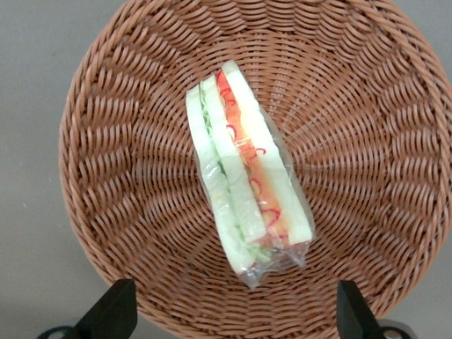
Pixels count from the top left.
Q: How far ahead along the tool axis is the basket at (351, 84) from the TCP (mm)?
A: 129 mm.
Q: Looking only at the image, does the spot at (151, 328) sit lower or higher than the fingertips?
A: Lower.
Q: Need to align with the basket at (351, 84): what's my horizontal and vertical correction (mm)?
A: 83 mm right, then 106 mm up.
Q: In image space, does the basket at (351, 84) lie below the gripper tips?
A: No.
